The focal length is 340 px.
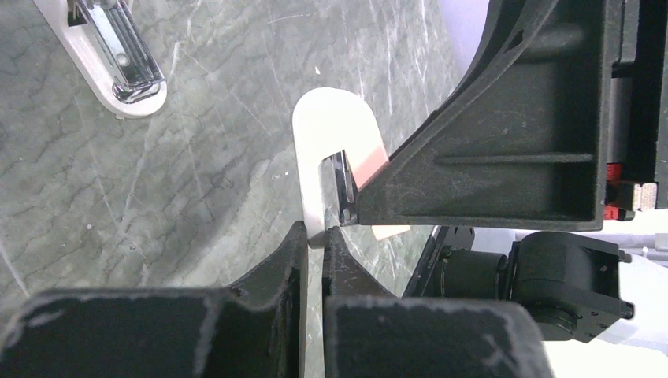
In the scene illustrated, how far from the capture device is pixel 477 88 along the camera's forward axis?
4.56 inches

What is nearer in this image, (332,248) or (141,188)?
(332,248)

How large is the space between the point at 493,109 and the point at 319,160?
6.5cm

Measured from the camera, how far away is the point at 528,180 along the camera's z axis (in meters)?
0.119

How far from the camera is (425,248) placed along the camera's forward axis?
0.359m

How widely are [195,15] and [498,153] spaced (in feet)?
0.520

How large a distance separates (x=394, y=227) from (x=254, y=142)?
0.330ft

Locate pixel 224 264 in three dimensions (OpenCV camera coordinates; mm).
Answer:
(-58, 39, 180)

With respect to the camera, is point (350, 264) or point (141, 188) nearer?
point (350, 264)

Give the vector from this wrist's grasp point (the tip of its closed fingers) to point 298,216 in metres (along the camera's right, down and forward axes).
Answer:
(-0.017, -0.001, 0.073)

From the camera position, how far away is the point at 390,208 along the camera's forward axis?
13.0 cm

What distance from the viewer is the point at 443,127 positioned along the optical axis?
12.2cm

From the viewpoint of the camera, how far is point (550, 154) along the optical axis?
0.364 feet

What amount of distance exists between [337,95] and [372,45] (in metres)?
0.190

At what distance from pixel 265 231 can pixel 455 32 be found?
0.400 metres

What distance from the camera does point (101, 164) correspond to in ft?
0.456

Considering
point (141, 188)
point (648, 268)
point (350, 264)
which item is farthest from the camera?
point (648, 268)

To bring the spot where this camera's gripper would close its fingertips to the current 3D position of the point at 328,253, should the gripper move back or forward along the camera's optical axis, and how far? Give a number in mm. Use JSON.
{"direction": "back", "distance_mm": 41}

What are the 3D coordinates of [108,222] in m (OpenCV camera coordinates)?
(-0.094, 0.013, 0.140)

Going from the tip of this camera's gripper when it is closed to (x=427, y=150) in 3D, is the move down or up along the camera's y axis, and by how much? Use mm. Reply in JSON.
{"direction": "up", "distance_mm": 33}

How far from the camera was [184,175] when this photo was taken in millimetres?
165

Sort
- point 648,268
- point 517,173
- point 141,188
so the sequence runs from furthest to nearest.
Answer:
point 648,268, point 141,188, point 517,173

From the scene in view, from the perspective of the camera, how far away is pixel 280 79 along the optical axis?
21.4 centimetres

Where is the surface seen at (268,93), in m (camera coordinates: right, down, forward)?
(-0.040, -0.059, 0.207)

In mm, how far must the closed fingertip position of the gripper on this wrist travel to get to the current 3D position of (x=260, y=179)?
67

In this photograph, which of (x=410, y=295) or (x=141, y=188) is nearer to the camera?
(x=141, y=188)

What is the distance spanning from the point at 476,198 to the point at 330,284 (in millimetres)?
70
